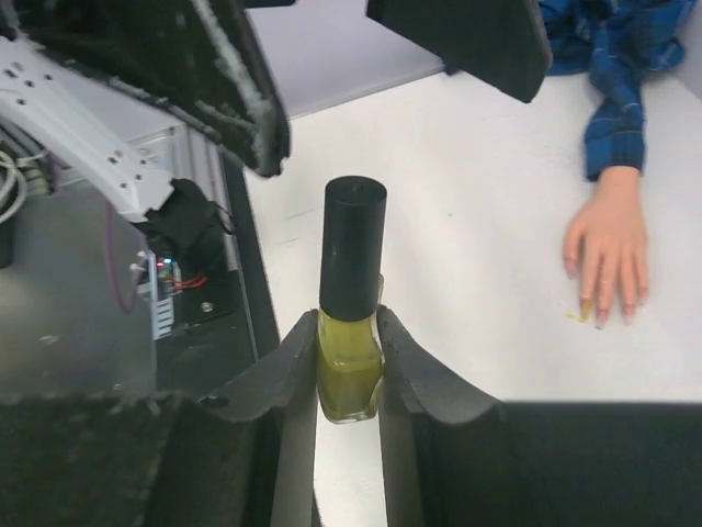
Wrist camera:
The width across the black cap seen at <354, 198> works out to 1.5 cm.
To grasp the bottle seen at <349, 357>, the gripper must open about 1.6 cm.
In terms of distance to the camera, between the black cap seen at <354, 198> and the blue plaid sleeve seen at <618, 41> the larger belongs to the blue plaid sleeve.
From one end to the other, the black cap seen at <354, 198> is roughly 3.8 cm.
